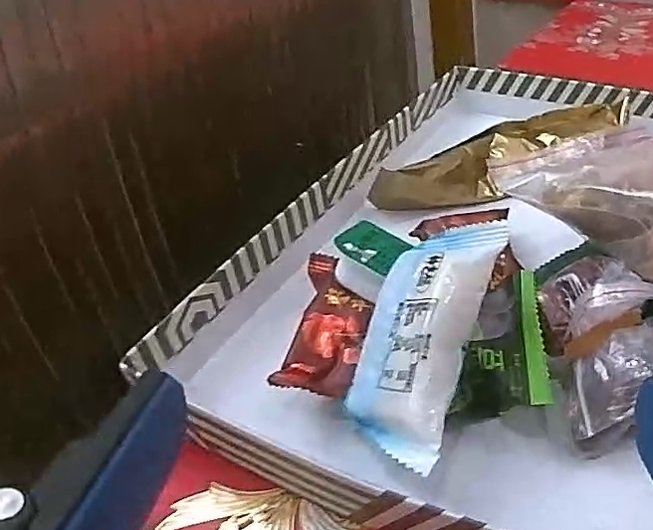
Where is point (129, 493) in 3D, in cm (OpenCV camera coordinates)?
(-3.2, 3.6, 8.8)

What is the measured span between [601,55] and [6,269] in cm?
55.6

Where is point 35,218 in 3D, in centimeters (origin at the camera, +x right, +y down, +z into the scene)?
(-21.9, -3.1, 42.1)

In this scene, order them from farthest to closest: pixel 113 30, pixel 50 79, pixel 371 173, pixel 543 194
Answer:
pixel 113 30 → pixel 50 79 → pixel 371 173 → pixel 543 194

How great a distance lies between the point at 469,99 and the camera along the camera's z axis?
0.428 meters

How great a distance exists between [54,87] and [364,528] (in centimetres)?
36.9

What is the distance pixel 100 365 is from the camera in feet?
1.643

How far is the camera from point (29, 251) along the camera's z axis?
42.2cm

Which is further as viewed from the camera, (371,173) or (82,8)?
(82,8)

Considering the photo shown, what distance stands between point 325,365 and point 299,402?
26mm

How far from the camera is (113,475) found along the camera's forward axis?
84 millimetres

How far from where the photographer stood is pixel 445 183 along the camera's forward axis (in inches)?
12.90

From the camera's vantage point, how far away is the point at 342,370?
0.752 ft

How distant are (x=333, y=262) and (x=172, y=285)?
0.328 meters

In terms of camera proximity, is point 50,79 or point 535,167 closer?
point 535,167

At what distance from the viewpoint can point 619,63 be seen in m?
0.503

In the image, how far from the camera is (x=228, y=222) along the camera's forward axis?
1.976 ft

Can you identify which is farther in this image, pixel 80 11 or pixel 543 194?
pixel 80 11

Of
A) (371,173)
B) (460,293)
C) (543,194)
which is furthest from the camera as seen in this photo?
(371,173)

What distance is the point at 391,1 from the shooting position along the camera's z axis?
2.436ft

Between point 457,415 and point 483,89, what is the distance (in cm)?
27.7

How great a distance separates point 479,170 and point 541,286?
12.4 centimetres

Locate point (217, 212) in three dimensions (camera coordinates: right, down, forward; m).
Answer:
(-0.106, -0.050, 0.585)
